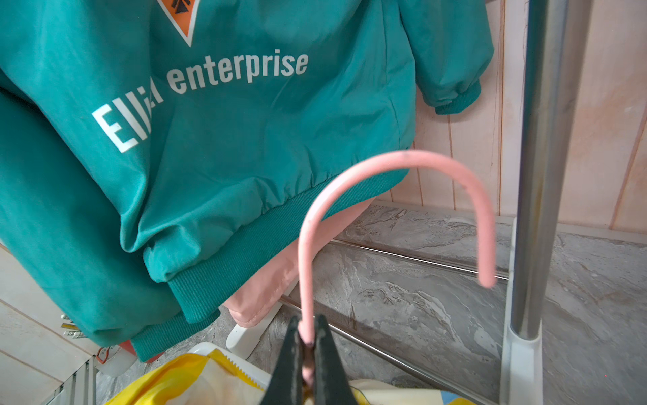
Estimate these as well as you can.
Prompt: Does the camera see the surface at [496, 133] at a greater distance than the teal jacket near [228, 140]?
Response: yes

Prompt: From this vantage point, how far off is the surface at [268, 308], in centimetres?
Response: Approximately 37.1 cm.

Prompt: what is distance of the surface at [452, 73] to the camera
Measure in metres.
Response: About 0.284 m from the camera.

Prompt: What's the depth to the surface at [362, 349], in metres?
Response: The depth is 0.350 m.

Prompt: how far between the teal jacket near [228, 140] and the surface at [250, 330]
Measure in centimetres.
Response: Roughly 34.9 cm.

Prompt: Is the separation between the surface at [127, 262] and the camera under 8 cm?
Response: no

